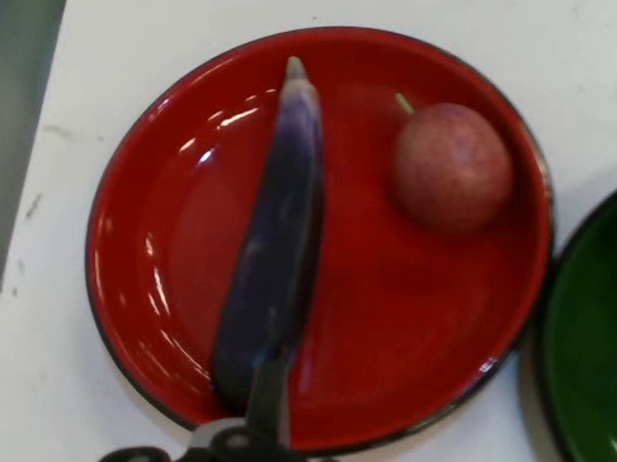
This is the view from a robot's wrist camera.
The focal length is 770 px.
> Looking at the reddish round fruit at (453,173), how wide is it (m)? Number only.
0.062
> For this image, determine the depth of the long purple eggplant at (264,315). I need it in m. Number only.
0.372
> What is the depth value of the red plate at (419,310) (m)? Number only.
0.398
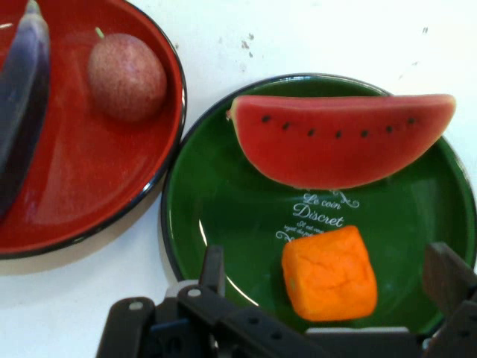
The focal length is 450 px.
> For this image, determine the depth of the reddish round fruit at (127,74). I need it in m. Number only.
0.332
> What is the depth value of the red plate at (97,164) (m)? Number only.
0.362
